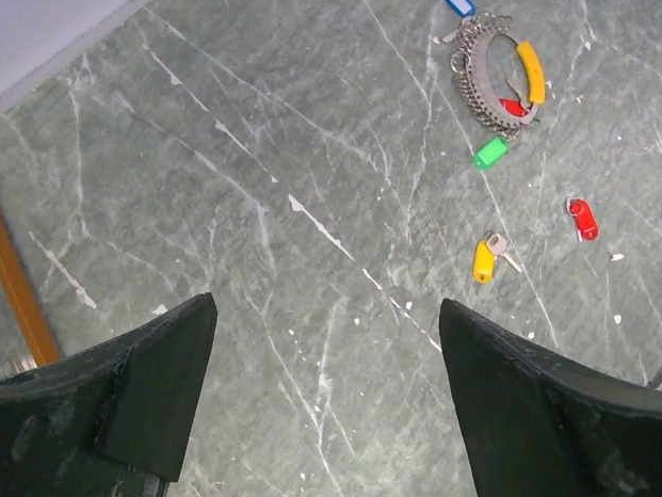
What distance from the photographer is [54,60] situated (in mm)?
457

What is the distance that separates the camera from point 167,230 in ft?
1.45

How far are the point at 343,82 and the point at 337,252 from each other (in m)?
0.20

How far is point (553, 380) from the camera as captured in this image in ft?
0.27

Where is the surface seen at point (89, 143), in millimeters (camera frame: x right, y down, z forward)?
(-260, -113, 446)

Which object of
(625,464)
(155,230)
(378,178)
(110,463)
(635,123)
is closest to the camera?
(625,464)

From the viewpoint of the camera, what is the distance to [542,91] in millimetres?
499

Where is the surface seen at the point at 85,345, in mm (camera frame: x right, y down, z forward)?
(-248, 98, 417)

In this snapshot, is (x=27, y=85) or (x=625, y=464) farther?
(x=27, y=85)

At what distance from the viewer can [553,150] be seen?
0.49 metres

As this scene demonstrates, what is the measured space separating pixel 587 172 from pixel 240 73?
0.42 m

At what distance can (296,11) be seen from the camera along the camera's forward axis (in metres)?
0.49

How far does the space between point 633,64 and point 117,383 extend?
661 millimetres

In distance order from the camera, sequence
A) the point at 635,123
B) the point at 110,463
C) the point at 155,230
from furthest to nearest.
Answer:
the point at 635,123, the point at 155,230, the point at 110,463

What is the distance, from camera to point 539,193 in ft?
1.59

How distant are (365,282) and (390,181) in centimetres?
11.7

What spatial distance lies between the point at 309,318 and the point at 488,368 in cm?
34.0

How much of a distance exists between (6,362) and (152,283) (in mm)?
158

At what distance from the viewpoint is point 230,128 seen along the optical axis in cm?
46.3

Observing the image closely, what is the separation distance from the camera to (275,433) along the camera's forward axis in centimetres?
42.3

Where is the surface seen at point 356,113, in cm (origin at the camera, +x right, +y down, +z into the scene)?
(2.9, -15.4, 47.9)

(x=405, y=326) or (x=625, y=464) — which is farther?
(x=405, y=326)

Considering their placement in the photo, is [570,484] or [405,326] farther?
[405,326]
